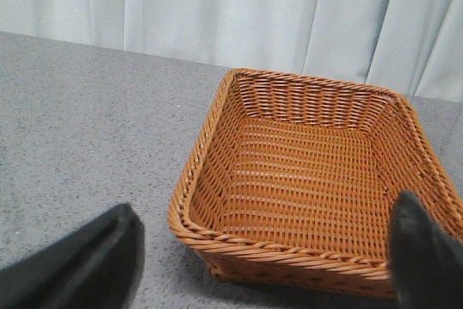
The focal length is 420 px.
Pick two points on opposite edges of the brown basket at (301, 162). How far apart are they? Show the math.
Actual span ≈ 24.3 cm
Edge pixels: (184, 169), (459, 198)
Span in pixels = √((459 − 184)² + (198 − 169)²) = 277 px
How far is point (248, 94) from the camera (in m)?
0.567
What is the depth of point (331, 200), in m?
0.438
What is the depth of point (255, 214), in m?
0.400
